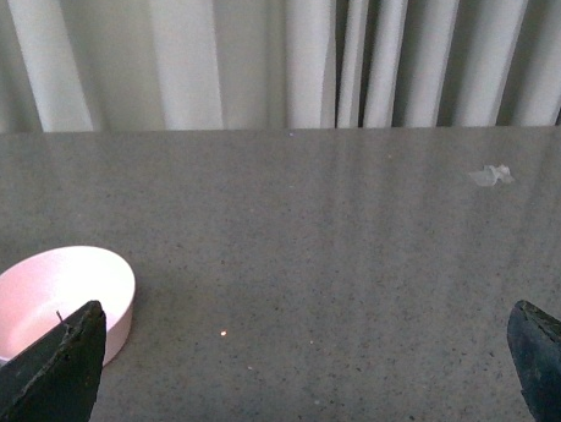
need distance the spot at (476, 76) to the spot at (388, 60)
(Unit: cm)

Estimated: 13.4 centimetres.

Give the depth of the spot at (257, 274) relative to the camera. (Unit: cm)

Roughly 45.3 centimetres.

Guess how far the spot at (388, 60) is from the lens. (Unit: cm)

65.9 centimetres, roughly.

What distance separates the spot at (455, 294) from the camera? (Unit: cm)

The spot at (455, 294) sits about 43.5 centimetres away.

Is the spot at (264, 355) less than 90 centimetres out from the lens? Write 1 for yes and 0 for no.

1

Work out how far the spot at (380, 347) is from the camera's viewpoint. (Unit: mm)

The spot at (380, 347) sits about 384 millimetres away.

